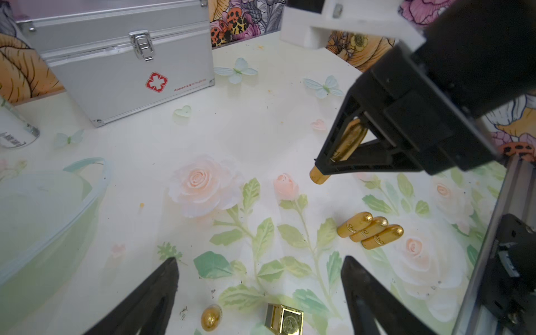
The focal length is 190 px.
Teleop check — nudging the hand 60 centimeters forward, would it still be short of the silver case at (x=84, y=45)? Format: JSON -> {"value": false}
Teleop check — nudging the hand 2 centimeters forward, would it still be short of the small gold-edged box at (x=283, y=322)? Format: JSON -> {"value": true}
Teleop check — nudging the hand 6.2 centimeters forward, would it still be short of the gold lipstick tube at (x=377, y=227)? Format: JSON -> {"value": true}
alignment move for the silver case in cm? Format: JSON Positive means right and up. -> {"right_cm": -25.3, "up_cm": 10.5}
